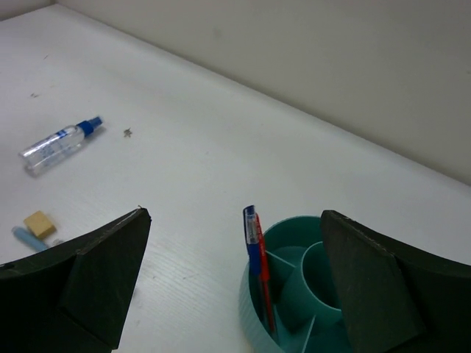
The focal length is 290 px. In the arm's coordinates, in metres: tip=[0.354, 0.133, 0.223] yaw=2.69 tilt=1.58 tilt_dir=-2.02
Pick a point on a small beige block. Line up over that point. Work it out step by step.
Small beige block: at (38, 223)
Going straight down, the gripper lands at: (206, 327)
Gap right in the picture: about -0.216 m
Gap up in the picture: about 0.105 m
Picture right, in the arm's axes = (cos(yaw), sin(yaw)) = (cos(2.69), sin(2.69)) = (-0.900, 0.436)
Picture up, in the arm's axes = (-sin(yaw), cos(yaw)) = (-0.436, -0.900)
Move = gap right * picture right + gap up * picture up = -0.216 * (-0.900, 0.436) + 0.105 * (-0.436, -0.900) = (0.149, -0.189) m
New position = tip + move = (0.354, 0.133) + (0.149, -0.189) = (0.503, -0.056) m
Length of the move = sqrt(0.149^2 + (-0.189)^2) = 0.241 m
Lined up to begin with (within 0.02 m)? 0.241 >= 0.02, so no
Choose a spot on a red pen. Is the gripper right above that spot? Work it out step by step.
Red pen: at (266, 272)
Going straight down, the gripper lands at: (206, 327)
Gap right in the picture: about 0.049 m
Gap up in the picture: about 0.028 m
Picture right, in the arm's axes = (cos(yaw), sin(yaw)) = (cos(2.69), sin(2.69)) = (-0.900, 0.436)
Picture up, in the arm's axes = (-sin(yaw), cos(yaw)) = (-0.436, -0.900)
Move = gap right * picture right + gap up * picture up = 0.049 * (-0.900, 0.436) + 0.028 * (-0.436, -0.900) = (-0.056, -0.004) m
New position = tip + move = (0.354, 0.133) + (-0.056, -0.004) = (0.298, 0.129) m
Length of the move = sqrt((-0.056)^2 + (-0.004)^2) = 0.056 m
Lined up (within 0.02 m)? 0.056 >= 0.02, so no
